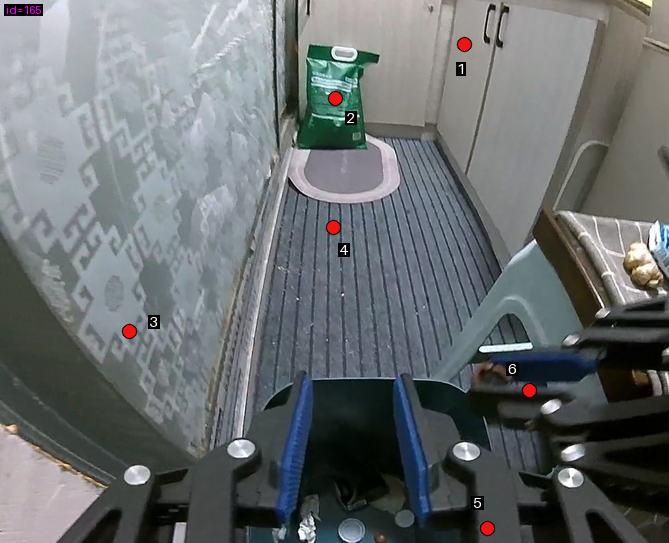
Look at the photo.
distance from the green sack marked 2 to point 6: 131.2 cm.
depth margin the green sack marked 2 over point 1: 23.1 cm.
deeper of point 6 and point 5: Point 6.
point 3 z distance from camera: 26.0 cm.
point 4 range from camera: 99.0 cm.
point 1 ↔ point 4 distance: 82.1 cm.
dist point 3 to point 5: 29.3 cm.
